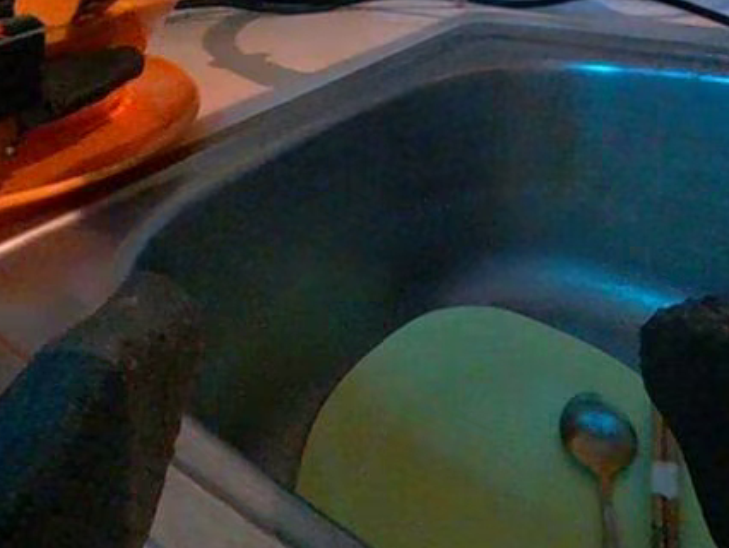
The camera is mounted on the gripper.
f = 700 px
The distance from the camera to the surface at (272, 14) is 595 millimetres.
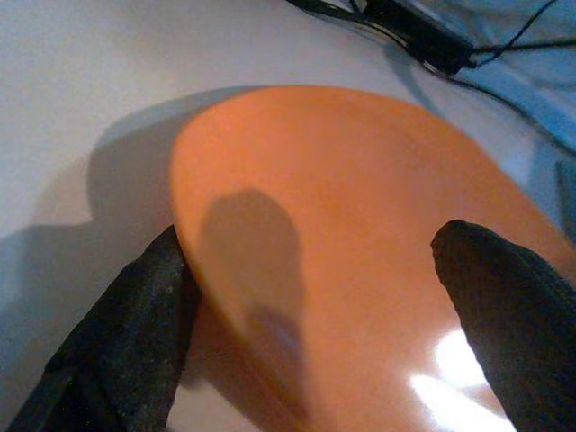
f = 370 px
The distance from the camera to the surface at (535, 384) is 66 millimetres.
